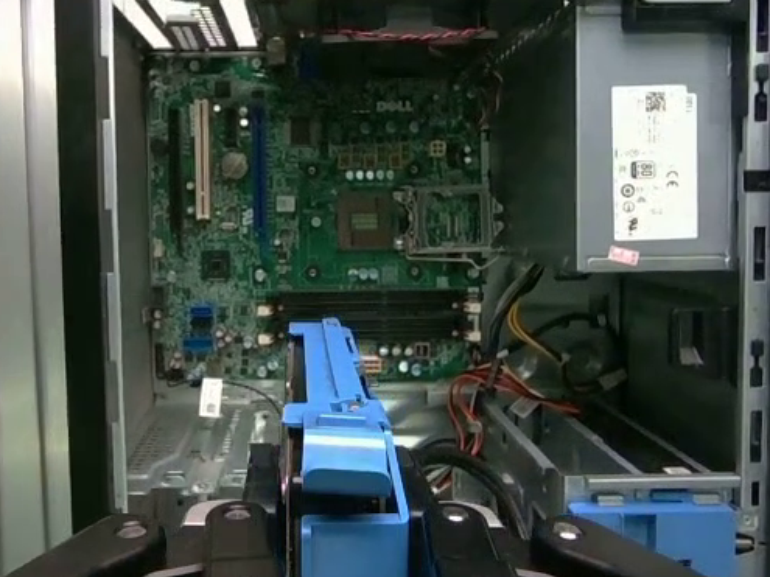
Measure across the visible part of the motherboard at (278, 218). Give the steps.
Physical span ≈ 24.6 cm
Endpoints: (151, 218), (492, 218)
Span in the image = 492 - 151 = 341 px
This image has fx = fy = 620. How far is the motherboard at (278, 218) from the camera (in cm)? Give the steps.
Depth = focal length * physical span / span in the image = 620 * 24.6 / 341 = 44.7 cm
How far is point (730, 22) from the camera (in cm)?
29.9
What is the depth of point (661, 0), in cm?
29.4
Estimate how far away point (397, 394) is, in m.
0.468
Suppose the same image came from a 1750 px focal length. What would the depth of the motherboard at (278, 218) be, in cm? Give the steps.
Depth = focal length * physical span / span in the image = 1750 * 24.6 / 341 = 126.2 cm
